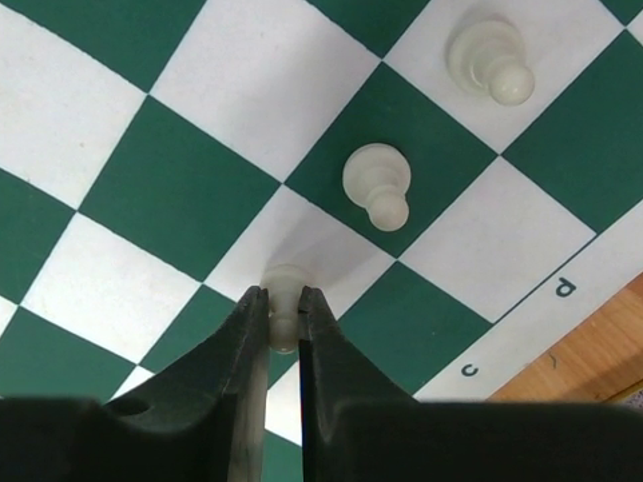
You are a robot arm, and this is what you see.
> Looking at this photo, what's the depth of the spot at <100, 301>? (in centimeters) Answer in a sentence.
The spot at <100, 301> is at a depth of 15.6 cm.
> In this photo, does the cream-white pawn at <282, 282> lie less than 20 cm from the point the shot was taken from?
Yes
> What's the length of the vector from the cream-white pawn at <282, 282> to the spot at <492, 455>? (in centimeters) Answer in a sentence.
As the crow flies, the cream-white pawn at <282, 282> to the spot at <492, 455> is 11.9 cm.
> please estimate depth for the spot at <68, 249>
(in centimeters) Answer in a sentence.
The image puts the spot at <68, 249> at a depth of 14.7 cm.
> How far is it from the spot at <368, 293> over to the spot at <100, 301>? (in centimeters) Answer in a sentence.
The real-world distance between the spot at <368, 293> and the spot at <100, 301> is approximately 7.3 cm.
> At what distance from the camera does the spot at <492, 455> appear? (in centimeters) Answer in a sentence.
The camera depth at the spot at <492, 455> is 3.2 cm.
